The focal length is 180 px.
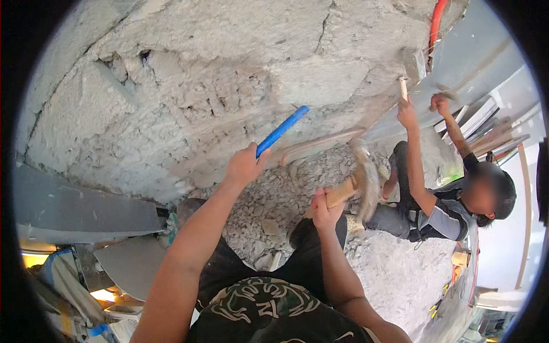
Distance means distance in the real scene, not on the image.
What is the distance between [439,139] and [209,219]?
8.332ft

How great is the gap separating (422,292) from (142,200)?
8.289 feet

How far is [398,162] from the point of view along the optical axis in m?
0.963

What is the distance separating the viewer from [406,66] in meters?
0.325

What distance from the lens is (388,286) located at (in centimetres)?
112.4

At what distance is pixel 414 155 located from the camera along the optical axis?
20.93 inches

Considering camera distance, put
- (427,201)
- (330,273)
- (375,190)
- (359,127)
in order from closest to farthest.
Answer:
(375,190), (330,273), (427,201), (359,127)

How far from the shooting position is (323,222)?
38.8cm

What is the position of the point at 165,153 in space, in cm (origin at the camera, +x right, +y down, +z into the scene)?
(-42.5, -10.2, 52.4)

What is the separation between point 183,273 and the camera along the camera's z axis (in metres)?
0.248

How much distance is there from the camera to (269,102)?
50.0 centimetres

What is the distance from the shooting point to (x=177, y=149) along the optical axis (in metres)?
0.538

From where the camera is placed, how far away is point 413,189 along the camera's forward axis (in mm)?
563

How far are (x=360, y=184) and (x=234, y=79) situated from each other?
0.356 m

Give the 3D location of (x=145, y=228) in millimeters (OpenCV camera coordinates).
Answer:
(-789, 269, 745)

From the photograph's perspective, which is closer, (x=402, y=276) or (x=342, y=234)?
(x=342, y=234)

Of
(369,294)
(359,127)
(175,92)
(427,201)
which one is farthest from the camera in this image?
(369,294)

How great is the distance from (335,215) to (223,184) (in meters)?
0.277

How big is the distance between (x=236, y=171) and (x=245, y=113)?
20.9 cm

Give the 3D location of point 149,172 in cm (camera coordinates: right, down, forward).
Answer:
(-58.9, -4.0, 60.5)

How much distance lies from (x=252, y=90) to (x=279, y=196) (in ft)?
2.444

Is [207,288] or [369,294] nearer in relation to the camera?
[207,288]
